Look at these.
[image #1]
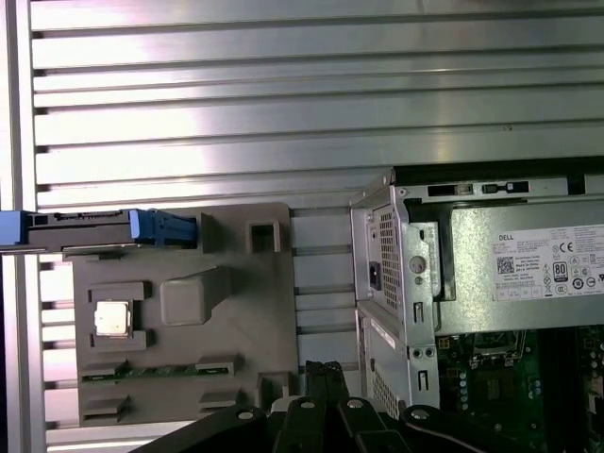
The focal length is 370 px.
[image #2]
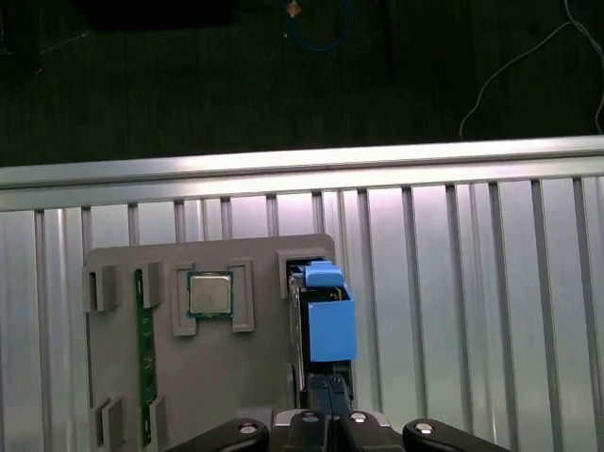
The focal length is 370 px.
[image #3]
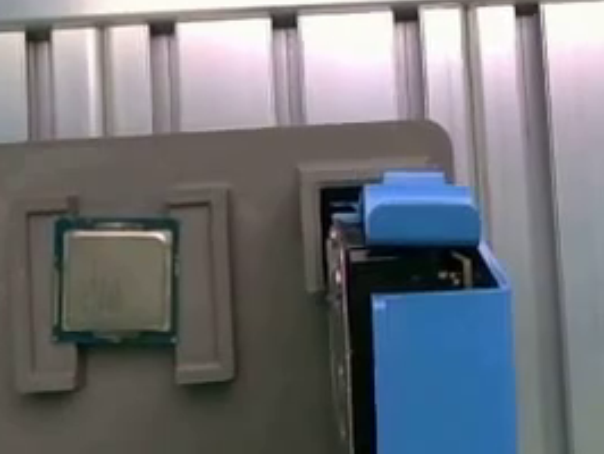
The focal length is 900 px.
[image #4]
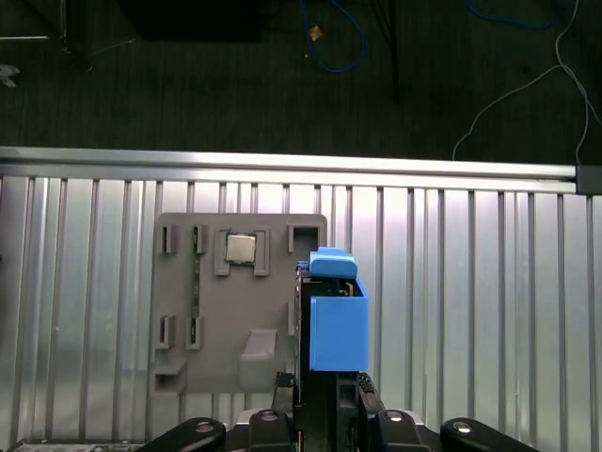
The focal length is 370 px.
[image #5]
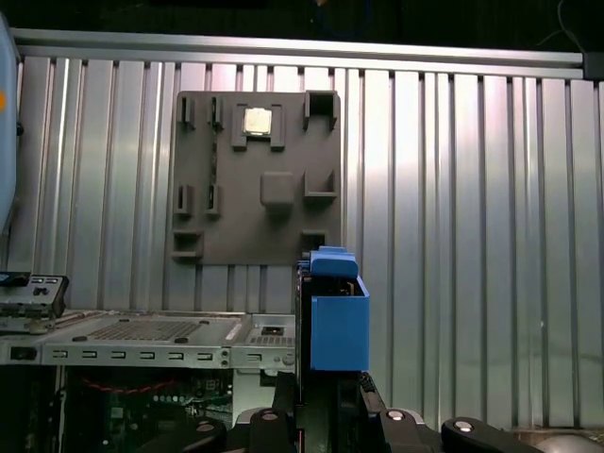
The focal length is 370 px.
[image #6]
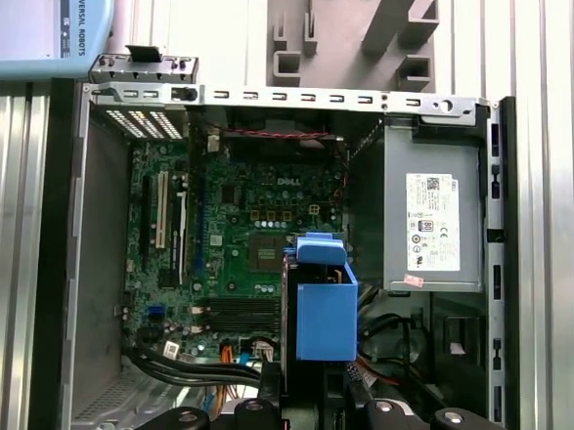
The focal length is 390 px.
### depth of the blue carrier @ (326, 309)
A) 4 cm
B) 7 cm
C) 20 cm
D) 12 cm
D)

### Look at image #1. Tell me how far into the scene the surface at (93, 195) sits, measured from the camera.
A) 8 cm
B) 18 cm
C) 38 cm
C)

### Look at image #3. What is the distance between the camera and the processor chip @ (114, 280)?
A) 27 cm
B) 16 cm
A)

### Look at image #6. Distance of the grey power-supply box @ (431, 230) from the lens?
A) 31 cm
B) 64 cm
A)

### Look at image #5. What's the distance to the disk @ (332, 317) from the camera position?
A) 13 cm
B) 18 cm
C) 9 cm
A)

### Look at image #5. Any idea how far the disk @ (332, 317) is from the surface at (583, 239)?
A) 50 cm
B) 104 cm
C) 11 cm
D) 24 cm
A)

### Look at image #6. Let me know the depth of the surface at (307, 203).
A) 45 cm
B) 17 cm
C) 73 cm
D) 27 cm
A)

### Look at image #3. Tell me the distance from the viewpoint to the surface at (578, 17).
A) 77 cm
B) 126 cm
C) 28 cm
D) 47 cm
C)

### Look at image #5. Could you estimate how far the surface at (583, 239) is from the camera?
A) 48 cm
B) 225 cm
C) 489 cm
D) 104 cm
A)

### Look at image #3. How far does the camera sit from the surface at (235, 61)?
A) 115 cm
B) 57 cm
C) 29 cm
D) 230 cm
C)

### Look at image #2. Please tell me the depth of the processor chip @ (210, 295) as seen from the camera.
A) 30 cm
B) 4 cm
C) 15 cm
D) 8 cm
A)

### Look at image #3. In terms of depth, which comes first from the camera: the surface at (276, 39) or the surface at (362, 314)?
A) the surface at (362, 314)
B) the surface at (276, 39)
A)

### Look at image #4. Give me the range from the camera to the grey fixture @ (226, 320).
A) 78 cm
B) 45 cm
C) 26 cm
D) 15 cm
B)

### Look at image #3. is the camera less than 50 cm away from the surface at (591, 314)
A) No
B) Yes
B)

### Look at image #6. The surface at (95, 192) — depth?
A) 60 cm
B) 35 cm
B)

